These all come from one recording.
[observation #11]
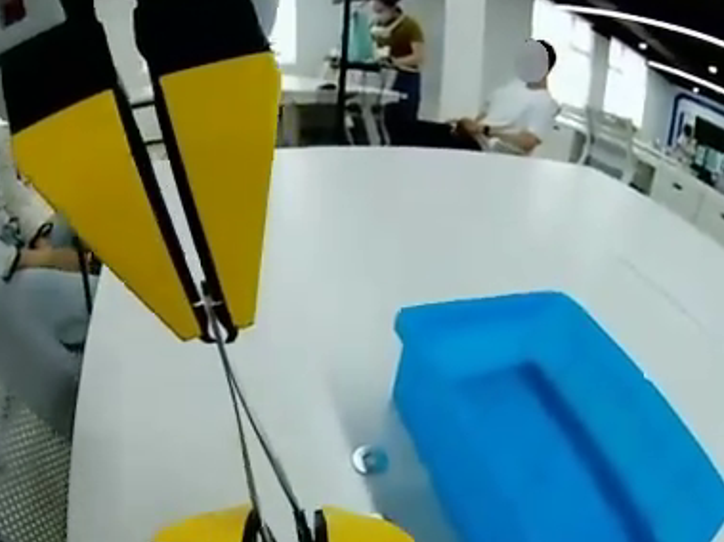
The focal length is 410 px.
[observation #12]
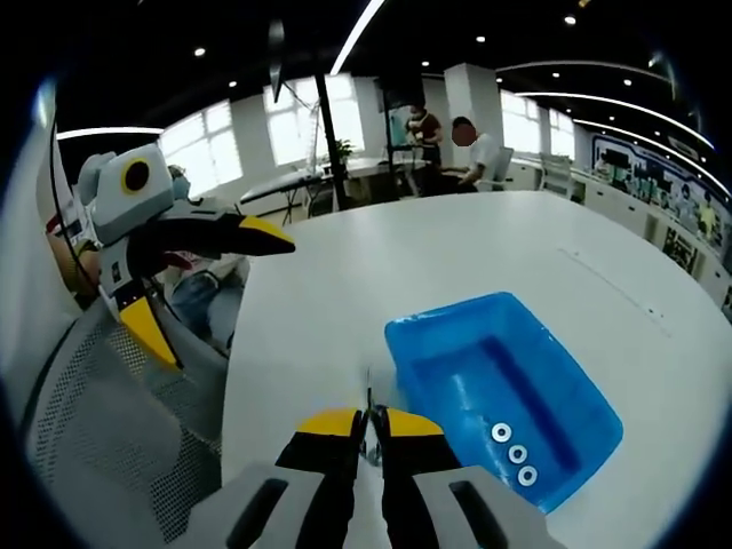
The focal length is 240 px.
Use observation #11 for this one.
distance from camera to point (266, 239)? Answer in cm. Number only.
36.1
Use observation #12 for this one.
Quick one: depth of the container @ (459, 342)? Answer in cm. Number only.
20.8
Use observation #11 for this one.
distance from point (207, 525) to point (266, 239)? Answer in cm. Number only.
30.4
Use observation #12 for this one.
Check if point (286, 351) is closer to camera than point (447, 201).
yep
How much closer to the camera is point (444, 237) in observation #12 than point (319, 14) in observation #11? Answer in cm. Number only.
331.5
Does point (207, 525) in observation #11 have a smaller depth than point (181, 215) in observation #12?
yep
